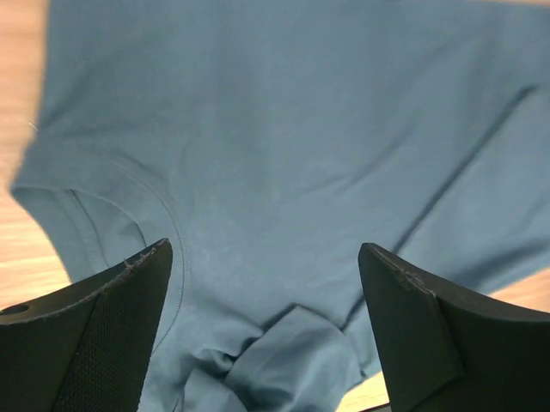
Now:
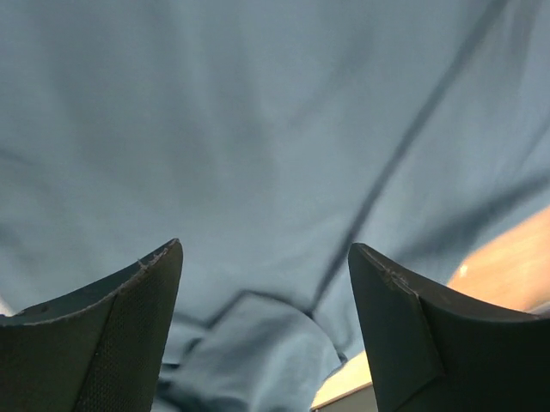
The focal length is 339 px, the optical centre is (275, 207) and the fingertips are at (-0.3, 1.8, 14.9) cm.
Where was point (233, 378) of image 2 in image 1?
[281, 372]
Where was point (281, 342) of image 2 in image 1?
[319, 349]
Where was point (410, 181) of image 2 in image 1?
[429, 236]
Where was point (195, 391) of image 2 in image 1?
[248, 380]
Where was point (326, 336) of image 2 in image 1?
[353, 351]
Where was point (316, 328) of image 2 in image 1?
[346, 342]
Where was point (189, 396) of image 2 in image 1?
[242, 384]
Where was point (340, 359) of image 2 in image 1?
[362, 375]
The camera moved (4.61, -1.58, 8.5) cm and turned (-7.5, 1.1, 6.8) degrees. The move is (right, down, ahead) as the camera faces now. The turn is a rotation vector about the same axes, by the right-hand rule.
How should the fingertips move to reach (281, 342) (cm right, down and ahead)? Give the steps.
In image 1: (319, 349)
Lens distortion: small
Corrected for the turn = (319, 349) rotated by (7.5, -1.1, -6.8) degrees = (324, 294)
Shift in y = 294 − 342 = -48 px
Pixels from centre = 294 − 207 = 87 px
Depth = (focal length × move down − pixels from centre × move ahead) / shift = (339 × (-1.58) − 87 × 8.5) / (-48) = (-535.62 − 739.5) / (-48) = -1275.12 / (-48) = 26.6 cm
Right of the camera = (x − centre x) × depth / focal length = (281 − 275) × 26.6 / 339 = 0.5 cm
Down from the camera = (y − centre y) × depth / focal length = (342 − 207) × 26.6 / 339 = 10.6 cm
Offset = (right, down, depth) − fingertips = (0.5, 10.6, 26.6) − (-0.3, 1.8, 14.9) = (0.8, 8.8, 11.7) cm
If I closed now, would that point be between the fingertips? no
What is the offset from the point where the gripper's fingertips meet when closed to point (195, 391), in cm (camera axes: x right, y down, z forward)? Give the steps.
In image 1: (248, 380)
Lens distortion: small
Corrected for the turn = (248, 380) rotated by (7.5, -1.1, -6.8) degrees = (260, 330)
Shift in x = 260 − 195 = 65 px
Pixels from centre = 260 − 275 = -15 px
Depth = (focal length × move right − pixels from centre × move ahead) / shift = (339 × 4.61 − (-15) × 8.5) / 65 = (1562.79 − (-127.5)) / 65 = 1690.29 / 65 = 26.0 cm
Right of the camera ≈ -6.2 cm
Down from the camera ≈ 14.3 cm
Offset = (right, down, depth) − fingertips = (-6.2, 14.3, 26.0) − (-0.3, 1.8, 14.9) = (-5.9, 12.5, 11.1) cm
If I closed now, would that point be between the fingertips? no
